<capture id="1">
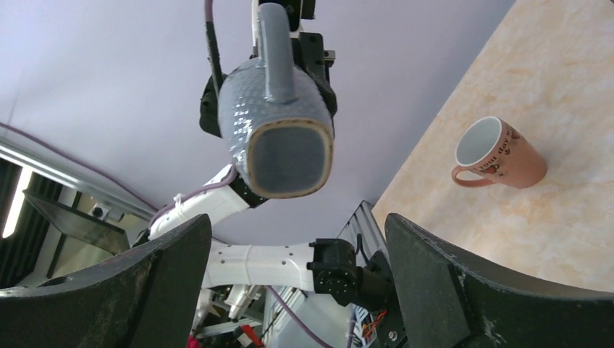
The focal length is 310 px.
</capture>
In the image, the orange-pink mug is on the right.
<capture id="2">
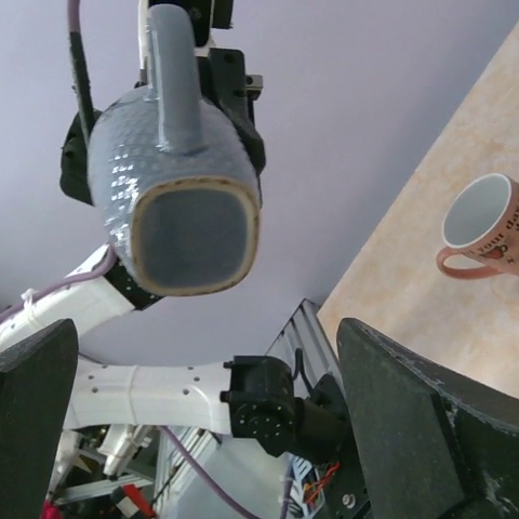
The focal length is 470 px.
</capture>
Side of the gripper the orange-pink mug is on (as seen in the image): right
